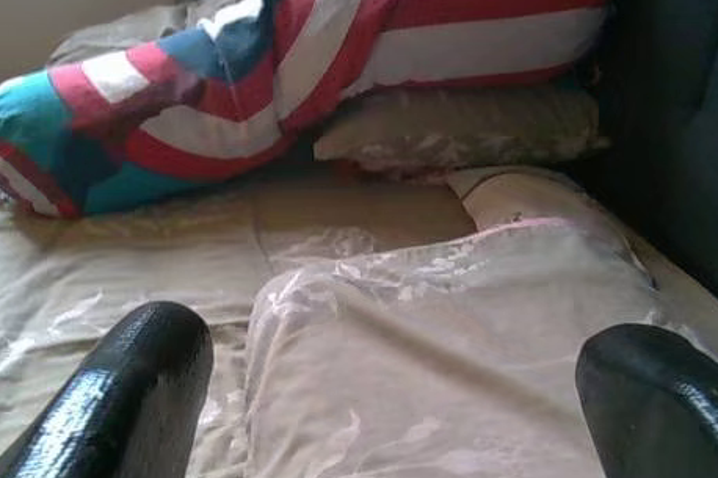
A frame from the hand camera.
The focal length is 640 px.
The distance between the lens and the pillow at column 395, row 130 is 85 cm.
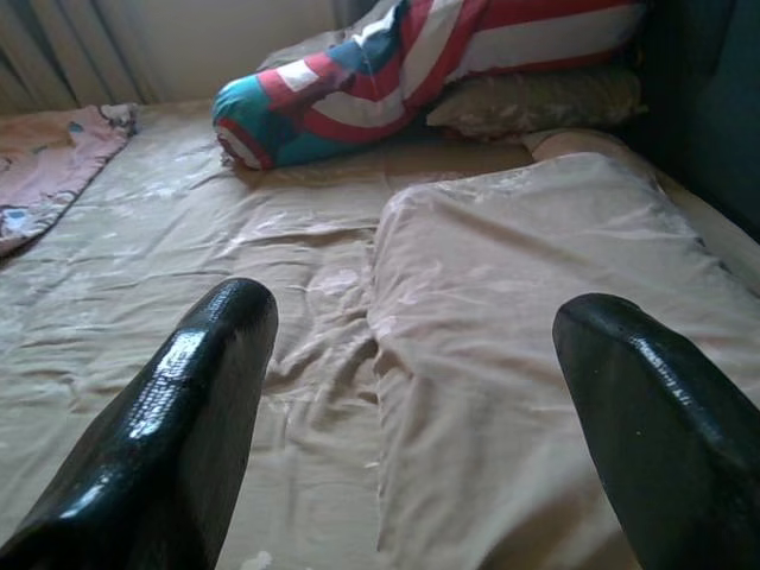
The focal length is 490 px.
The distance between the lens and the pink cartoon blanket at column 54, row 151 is 117 cm.
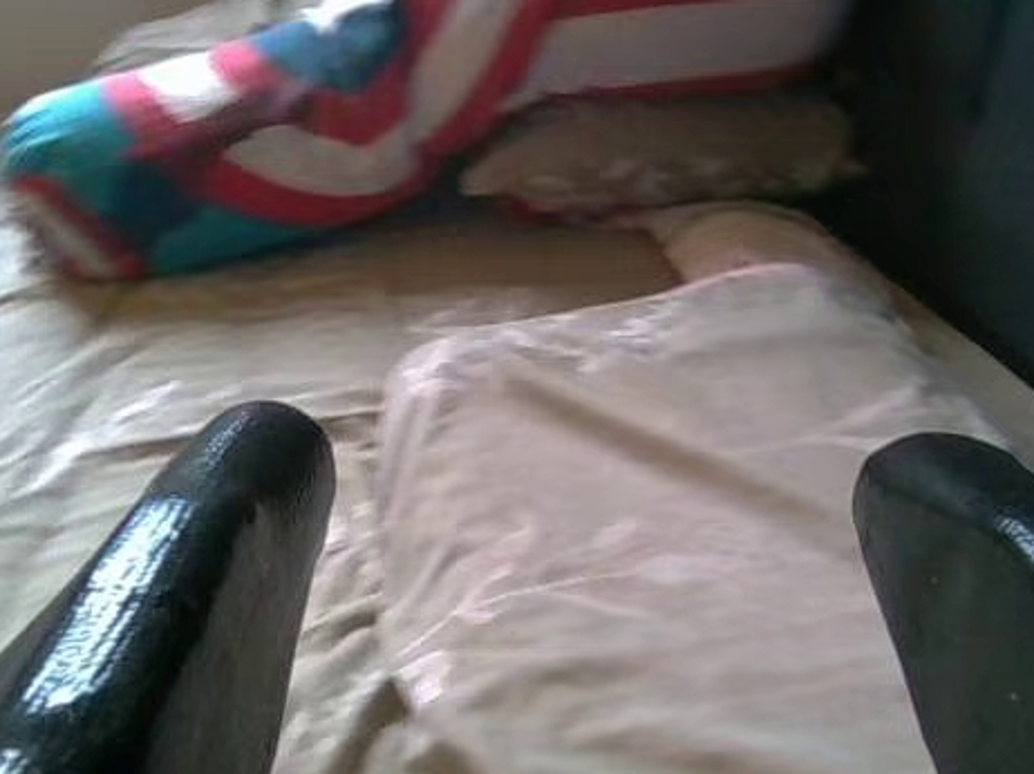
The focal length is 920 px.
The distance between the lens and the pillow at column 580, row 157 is 89 cm.
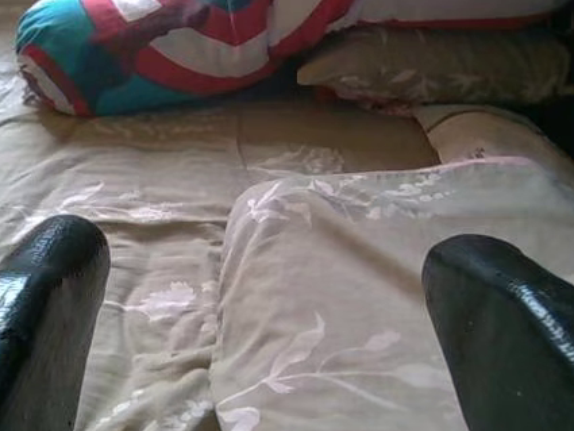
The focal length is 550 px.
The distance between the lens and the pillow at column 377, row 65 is 81 cm.
